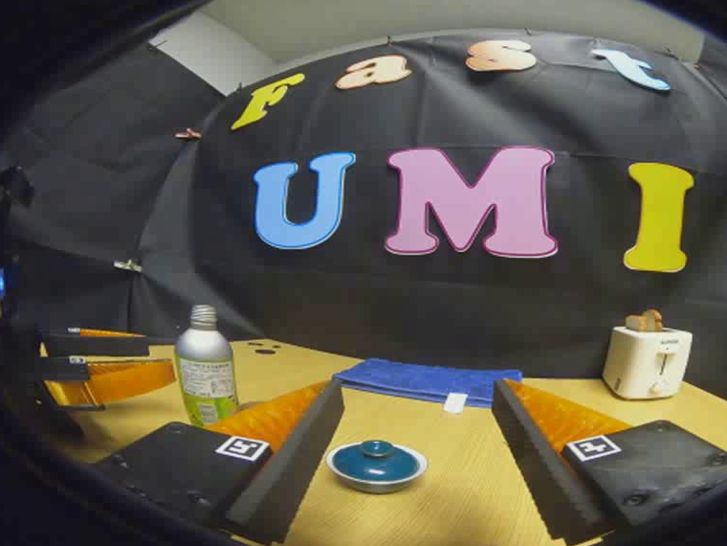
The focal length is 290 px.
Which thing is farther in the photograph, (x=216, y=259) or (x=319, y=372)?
(x=216, y=259)

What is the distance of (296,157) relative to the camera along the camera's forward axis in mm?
677

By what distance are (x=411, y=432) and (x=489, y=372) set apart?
0.882 feet

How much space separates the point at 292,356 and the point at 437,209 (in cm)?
47.6

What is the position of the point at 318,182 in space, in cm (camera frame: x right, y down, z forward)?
(-11.4, -23.9, 64.4)

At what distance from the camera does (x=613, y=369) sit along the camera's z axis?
1.056 ft

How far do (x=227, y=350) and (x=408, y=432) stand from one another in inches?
9.46

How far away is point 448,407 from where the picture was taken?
0.370 m

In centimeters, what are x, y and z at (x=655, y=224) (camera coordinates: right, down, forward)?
(54.8, -12.4, 31.8)

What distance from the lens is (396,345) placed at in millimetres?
585

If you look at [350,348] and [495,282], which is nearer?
[495,282]

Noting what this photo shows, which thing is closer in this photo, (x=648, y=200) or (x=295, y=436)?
(x=295, y=436)

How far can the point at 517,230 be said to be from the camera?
464mm

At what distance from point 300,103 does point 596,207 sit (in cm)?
80.5

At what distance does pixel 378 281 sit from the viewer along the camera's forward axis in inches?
23.35

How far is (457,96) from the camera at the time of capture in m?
0.488

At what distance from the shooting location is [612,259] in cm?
37.8
